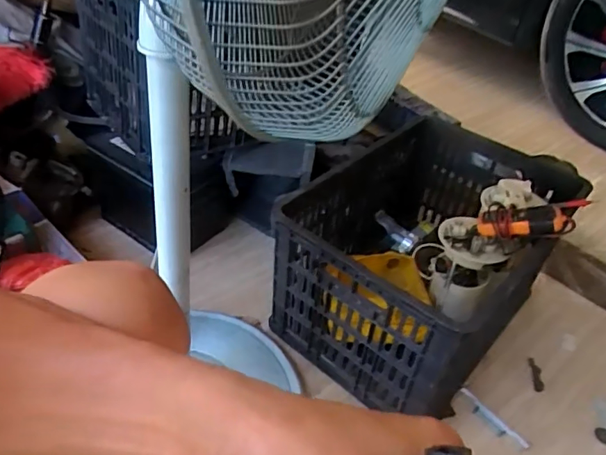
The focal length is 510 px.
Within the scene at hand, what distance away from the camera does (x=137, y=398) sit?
0.225 meters

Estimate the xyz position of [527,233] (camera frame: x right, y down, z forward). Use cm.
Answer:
(32.8, 0.9, 77.0)

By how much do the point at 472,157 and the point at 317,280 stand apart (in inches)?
19.10

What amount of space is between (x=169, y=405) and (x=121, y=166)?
780 millimetres

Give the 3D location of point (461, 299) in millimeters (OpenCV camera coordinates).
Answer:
(262, 119, 860)

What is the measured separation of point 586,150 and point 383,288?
3.712 feet

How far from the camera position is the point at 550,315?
100.4 centimetres

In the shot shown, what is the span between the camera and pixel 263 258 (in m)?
1.042

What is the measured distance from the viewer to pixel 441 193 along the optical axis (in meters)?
1.098

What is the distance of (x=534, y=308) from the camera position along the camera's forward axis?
1009 millimetres

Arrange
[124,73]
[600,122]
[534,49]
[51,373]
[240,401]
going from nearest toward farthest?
[240,401] → [51,373] → [124,73] → [600,122] → [534,49]

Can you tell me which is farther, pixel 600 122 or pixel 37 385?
pixel 600 122

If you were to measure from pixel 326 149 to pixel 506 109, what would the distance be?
0.912 metres

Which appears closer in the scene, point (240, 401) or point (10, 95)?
point (240, 401)

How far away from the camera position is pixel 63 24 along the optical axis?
42.81 inches

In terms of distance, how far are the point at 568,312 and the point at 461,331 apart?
0.509 metres

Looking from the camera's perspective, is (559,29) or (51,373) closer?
(51,373)

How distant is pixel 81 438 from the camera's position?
9.06 inches

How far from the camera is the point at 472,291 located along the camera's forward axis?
85.6 cm

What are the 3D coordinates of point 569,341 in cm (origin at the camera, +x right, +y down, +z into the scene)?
(48.6, 20.8, 96.2)

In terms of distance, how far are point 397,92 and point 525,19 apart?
1.793ft

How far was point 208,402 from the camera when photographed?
0.212 metres

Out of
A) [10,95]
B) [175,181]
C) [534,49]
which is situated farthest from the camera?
[534,49]
